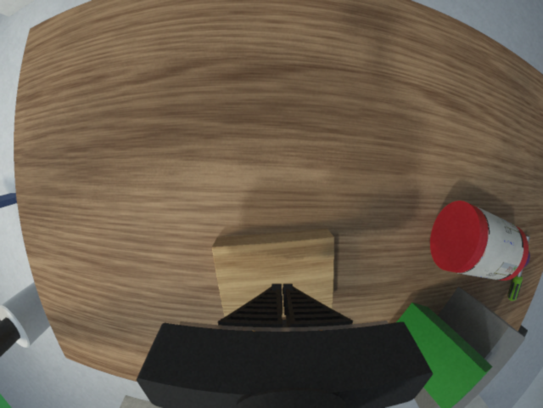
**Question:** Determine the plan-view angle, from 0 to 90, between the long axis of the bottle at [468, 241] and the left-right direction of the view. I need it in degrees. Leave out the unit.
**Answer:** 15

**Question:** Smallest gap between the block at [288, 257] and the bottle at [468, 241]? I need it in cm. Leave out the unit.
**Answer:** 11.0

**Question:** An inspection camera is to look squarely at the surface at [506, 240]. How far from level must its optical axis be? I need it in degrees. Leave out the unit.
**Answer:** 65

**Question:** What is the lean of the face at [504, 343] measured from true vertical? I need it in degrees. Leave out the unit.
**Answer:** 90

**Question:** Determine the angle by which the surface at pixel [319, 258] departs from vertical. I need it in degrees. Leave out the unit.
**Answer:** 90

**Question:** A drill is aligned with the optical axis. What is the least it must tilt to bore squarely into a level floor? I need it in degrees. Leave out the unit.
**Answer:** 12

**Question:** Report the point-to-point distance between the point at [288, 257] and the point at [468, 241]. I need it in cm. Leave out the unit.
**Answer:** 16.2

